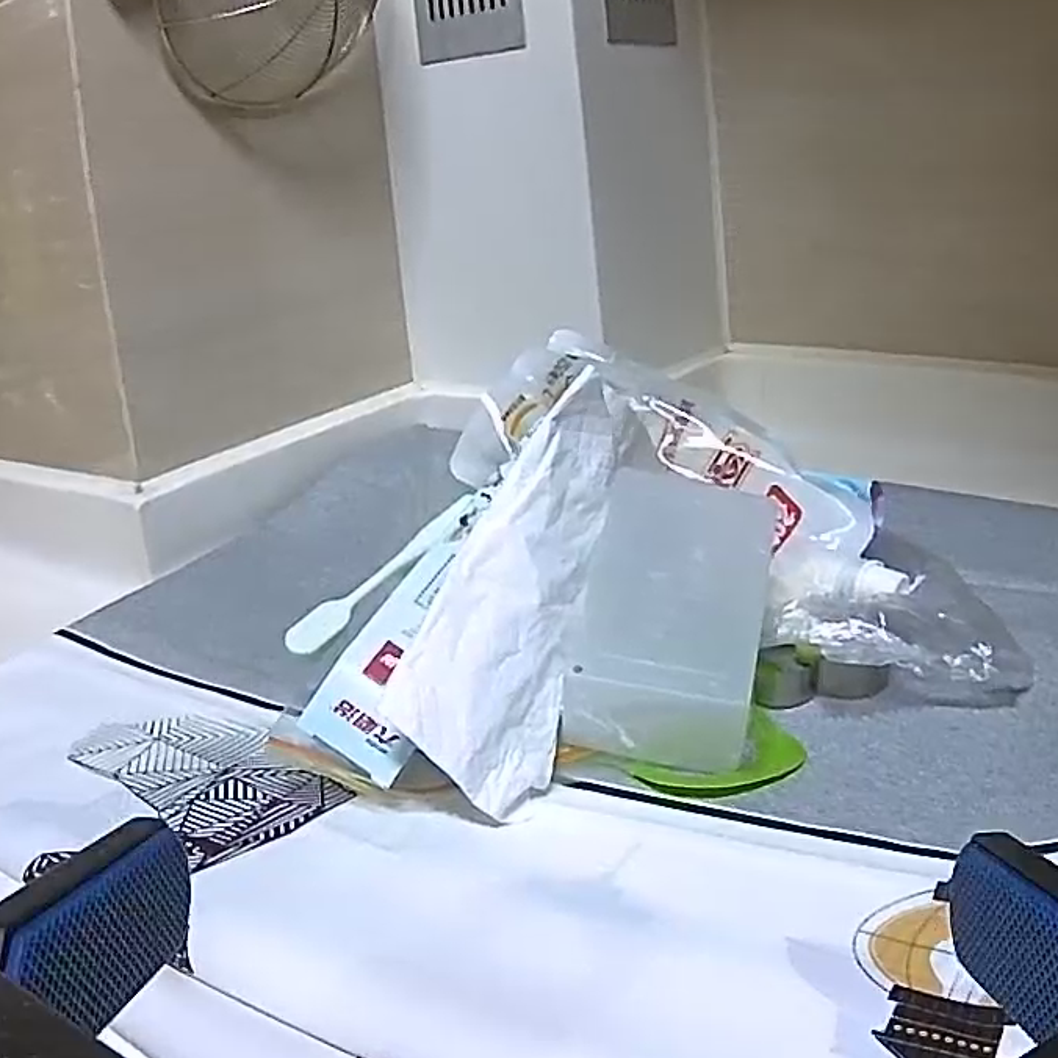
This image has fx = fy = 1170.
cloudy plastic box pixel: <678, 608>
